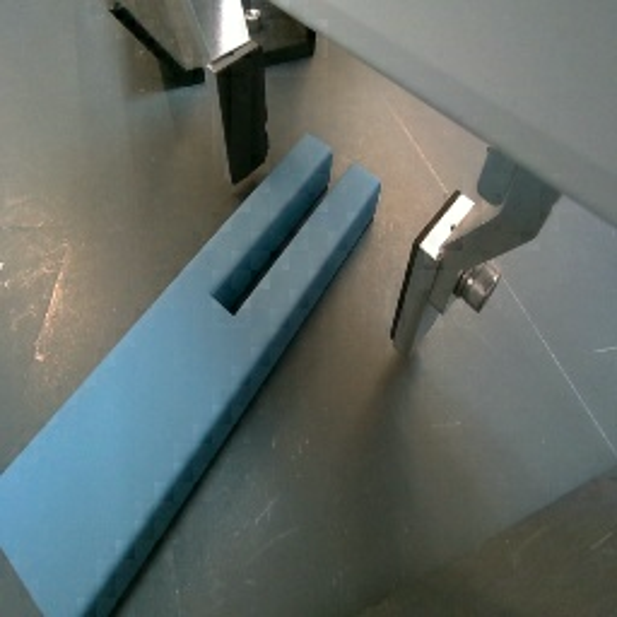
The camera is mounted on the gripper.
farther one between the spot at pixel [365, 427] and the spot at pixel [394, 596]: The spot at pixel [365, 427].
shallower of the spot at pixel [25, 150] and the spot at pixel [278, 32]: The spot at pixel [25, 150].
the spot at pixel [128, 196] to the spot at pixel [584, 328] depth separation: 24 mm.
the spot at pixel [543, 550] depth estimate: 97 mm.
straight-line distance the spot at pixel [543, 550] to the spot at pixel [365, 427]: 54 mm.
